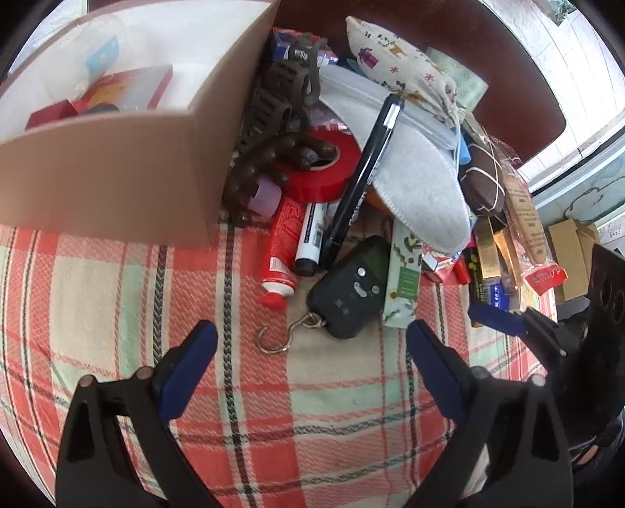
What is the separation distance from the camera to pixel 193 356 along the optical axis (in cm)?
8.4

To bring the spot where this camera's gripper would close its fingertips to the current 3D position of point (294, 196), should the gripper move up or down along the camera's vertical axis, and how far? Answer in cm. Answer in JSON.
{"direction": "up", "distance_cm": 8.2}

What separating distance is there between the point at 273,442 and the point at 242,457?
1.04 inches

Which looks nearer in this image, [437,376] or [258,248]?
[437,376]

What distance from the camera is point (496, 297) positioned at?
0.233m

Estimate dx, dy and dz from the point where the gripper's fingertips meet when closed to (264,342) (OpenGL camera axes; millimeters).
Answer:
(-33, -23, -29)

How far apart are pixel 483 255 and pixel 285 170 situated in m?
0.234

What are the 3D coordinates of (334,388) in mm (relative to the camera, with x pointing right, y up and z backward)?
(16, -96, -163)

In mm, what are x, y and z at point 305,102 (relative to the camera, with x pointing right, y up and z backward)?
(-6, 125, -162)

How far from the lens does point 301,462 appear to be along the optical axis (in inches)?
5.28

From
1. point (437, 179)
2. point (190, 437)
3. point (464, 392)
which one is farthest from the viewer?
point (437, 179)

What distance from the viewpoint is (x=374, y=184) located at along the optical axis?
160 millimetres

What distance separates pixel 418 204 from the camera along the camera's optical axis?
160 mm

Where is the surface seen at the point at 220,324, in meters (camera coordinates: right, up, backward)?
(-0.064, -0.045, -0.154)

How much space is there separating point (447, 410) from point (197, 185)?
0.138 meters

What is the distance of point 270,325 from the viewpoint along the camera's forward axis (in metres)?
0.165

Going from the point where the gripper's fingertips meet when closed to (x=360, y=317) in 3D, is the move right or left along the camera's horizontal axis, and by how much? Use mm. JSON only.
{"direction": "right", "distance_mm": 33}

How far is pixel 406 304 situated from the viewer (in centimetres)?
17.0

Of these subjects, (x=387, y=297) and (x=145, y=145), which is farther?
(x=387, y=297)

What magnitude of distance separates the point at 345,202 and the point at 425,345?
0.345 ft

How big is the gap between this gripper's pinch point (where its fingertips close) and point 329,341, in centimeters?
5.1

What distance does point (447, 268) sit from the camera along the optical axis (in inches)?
8.32

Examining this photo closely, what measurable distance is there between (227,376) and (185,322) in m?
0.047

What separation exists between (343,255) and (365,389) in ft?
0.358

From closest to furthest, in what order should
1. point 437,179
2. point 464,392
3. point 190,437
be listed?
point 464,392 → point 190,437 → point 437,179

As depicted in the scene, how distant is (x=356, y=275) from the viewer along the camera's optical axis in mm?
168
